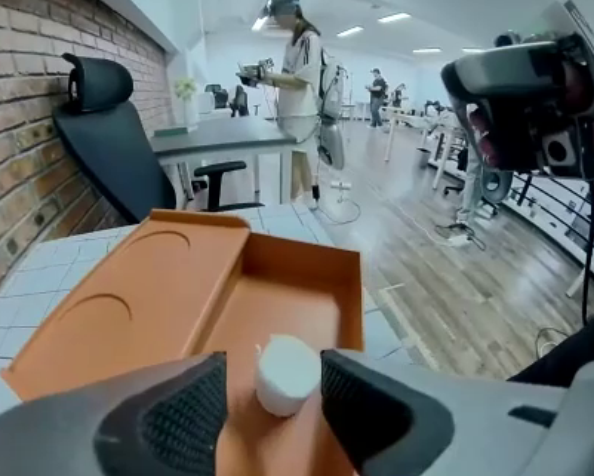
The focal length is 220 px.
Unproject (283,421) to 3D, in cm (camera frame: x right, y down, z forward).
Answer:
(-0.8, 14.7, 14.8)

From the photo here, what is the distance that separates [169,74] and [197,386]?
8.153 feet

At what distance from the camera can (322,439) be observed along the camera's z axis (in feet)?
0.455

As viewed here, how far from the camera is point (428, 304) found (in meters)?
1.197

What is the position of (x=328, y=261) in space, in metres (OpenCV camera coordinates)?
(0.037, 0.028, 0.260)

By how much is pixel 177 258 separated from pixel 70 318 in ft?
0.376

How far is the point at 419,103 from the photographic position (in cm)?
521.9

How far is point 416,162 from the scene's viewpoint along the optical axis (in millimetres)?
3471

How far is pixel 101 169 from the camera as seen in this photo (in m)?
0.426

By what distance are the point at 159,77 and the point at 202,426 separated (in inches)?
84.10

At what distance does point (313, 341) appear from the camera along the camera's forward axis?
0.211 m

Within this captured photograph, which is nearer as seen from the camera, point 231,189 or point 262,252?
point 262,252

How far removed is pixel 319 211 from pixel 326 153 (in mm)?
545

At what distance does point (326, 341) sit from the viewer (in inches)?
8.32

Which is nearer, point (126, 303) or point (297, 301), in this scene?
point (126, 303)

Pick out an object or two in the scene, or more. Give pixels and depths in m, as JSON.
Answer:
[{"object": "flat orange desk organizer", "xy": [131, 304], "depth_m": 0.152}, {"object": "pulled-out orange drawer", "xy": [299, 289], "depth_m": 0.262}]

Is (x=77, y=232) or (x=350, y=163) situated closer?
(x=77, y=232)

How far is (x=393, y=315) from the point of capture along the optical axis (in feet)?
3.747
